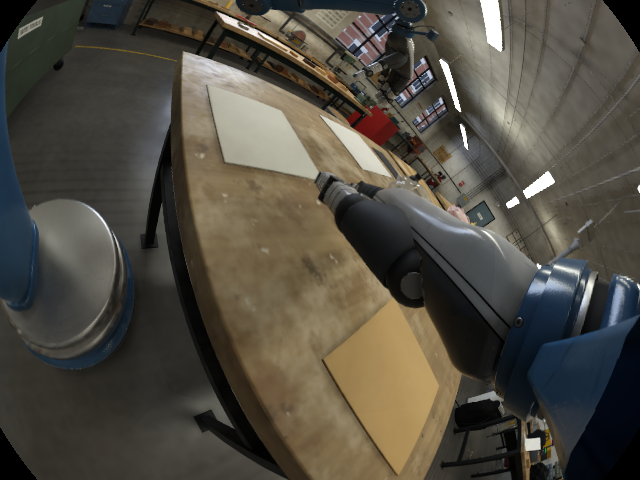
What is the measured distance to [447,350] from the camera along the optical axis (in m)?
0.075

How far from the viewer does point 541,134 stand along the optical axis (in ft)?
9.559

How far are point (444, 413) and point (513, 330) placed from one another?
1.325 feet

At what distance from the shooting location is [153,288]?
0.786 meters

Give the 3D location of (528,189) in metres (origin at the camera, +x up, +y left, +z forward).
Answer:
(1.243, -5.131, 3.697)

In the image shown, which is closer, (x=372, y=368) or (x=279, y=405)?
(x=279, y=405)

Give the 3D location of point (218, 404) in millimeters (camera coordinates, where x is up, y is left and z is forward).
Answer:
(-699, 431, 700)

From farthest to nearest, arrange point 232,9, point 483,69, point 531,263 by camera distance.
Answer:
point 483,69, point 232,9, point 531,263

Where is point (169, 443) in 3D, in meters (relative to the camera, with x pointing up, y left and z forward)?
(-0.783, 0.579, 0.457)

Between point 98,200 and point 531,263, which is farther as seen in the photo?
point 98,200

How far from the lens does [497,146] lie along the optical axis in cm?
656.4

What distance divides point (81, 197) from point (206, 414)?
3.898 feet

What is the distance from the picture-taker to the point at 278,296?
0.210 metres

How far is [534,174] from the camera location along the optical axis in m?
4.618

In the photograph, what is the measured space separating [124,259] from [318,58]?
5.758 meters

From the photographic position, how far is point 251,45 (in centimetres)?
137.6

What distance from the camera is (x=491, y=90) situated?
380.5 cm

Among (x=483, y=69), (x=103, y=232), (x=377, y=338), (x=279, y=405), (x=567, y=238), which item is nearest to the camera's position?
(x=279, y=405)

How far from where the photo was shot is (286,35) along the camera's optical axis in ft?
9.561

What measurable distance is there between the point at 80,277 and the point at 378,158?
47.72 inches

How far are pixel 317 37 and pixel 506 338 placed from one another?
228.66 inches

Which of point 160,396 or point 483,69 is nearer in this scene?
point 160,396

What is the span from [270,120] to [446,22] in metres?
6.220
